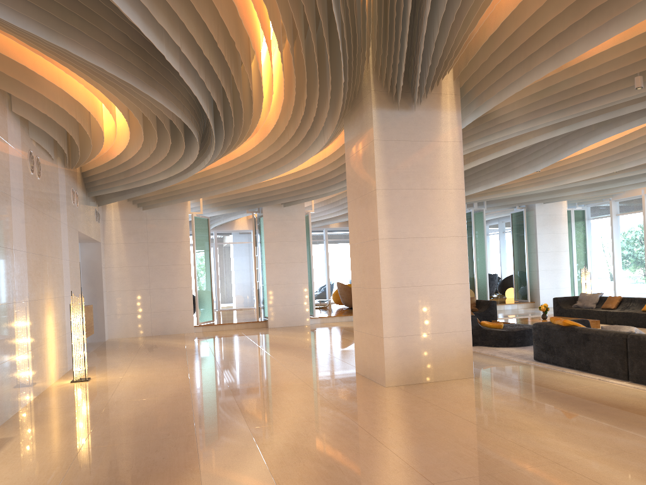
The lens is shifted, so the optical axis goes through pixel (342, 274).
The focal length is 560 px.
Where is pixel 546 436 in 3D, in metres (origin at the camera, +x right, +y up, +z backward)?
(1.73, -1.36, -4.74)

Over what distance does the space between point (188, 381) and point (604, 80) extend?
22.7ft

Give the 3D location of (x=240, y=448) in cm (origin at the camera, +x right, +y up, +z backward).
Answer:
(-88, -149, -480)

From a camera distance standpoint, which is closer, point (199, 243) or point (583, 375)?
point (583, 375)

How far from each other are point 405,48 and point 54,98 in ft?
15.5

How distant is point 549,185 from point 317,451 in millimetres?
12411

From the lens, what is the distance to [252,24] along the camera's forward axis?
599cm

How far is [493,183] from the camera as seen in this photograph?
47.2ft

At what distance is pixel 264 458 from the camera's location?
450 centimetres

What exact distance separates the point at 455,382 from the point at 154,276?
10909 millimetres

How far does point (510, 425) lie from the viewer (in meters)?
5.11

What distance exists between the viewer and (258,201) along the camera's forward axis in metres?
15.8

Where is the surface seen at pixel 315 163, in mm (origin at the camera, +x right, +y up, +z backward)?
(-600, 2454, -12314)

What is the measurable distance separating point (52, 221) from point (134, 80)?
4308 millimetres

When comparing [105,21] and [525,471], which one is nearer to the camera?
[525,471]

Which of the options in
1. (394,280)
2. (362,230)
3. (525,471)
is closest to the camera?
(525,471)

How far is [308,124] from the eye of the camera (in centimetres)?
849

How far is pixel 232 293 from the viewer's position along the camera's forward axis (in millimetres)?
23553

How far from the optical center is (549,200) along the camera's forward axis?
60.1 ft

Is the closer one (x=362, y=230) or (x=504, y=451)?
(x=504, y=451)

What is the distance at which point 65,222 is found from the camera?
33.4 ft

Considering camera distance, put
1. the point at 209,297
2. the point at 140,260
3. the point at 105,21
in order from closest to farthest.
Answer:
1. the point at 105,21
2. the point at 140,260
3. the point at 209,297

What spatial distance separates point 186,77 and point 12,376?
158 inches
